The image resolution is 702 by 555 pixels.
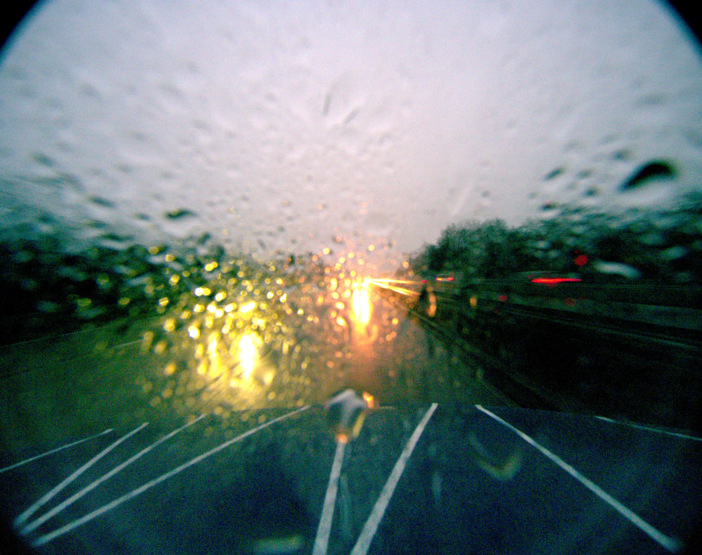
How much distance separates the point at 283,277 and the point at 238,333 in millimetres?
35886

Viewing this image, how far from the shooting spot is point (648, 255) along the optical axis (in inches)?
1178

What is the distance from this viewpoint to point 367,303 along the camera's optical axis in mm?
15743

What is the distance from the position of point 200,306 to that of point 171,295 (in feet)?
6.99

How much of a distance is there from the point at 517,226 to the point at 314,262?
164 feet

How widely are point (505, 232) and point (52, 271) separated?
56.1 metres

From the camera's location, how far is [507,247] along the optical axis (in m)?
45.9

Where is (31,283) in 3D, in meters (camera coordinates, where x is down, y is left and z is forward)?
(0.12, 13.66, 10.48)

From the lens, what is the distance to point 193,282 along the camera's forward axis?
19.0m

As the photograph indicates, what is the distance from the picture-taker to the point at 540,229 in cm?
4006

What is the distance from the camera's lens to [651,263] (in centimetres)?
2925

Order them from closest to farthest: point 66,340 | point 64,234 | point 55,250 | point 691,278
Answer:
1. point 66,340
2. point 55,250
3. point 64,234
4. point 691,278

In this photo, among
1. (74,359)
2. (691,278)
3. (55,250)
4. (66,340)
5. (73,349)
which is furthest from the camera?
(691,278)

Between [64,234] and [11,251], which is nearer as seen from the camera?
[11,251]

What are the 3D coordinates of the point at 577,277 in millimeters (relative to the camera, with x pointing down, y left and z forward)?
(-136, -12479, 13693)

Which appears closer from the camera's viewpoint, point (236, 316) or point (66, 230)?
point (236, 316)

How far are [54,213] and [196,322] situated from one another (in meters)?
7.47

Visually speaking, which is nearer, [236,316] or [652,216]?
[236,316]

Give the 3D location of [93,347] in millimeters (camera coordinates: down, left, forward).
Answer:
(1853, 7176, 6832)

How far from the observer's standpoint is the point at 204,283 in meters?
20.9

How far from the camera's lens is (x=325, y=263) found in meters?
78.8

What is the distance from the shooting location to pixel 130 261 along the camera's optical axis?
1586 centimetres

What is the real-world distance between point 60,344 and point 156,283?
9.58 m
